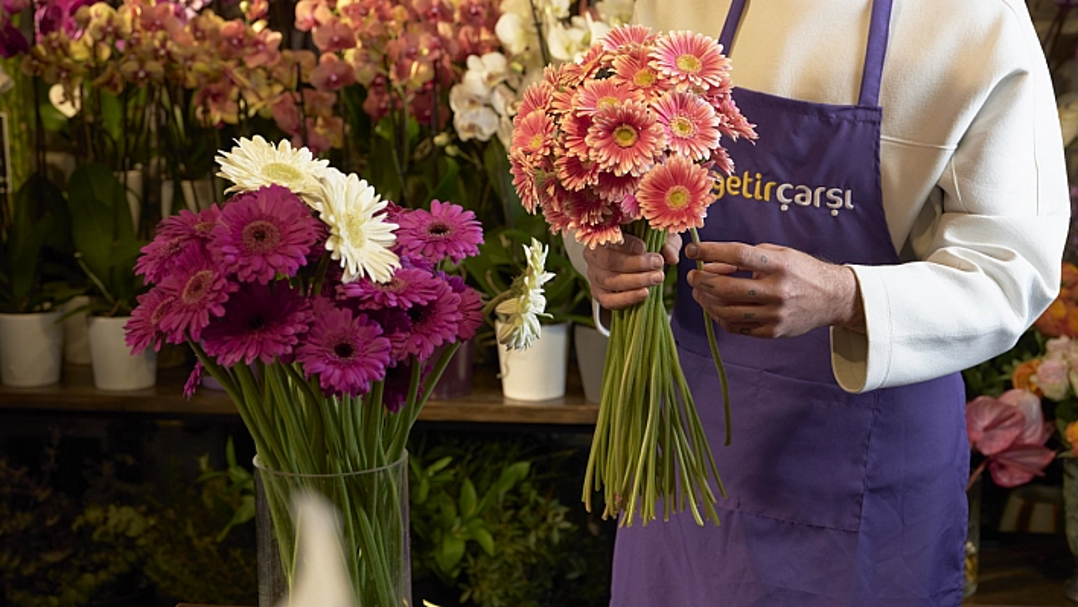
The z-distance from the camera to the bouquet stems at column 650, row 420 is 1.97 m.
The z-distance from the camera to the white ceramic pot at column 590, row 359 is 3.15 m.
The z-distance from the camera to the pink flower cluster at column 303, row 308 is 1.68 m.
The z-distance from the camera to the sweater sleeve at column 972, row 242 is 2.09 m.
The z-distance from the camera to the pink gerbera bouquet at column 647, row 190 is 1.84 m.
When sizing up the pink gerbera bouquet at column 647, row 190 and the white ceramic pot at column 590, row 359, the larger one is the pink gerbera bouquet.
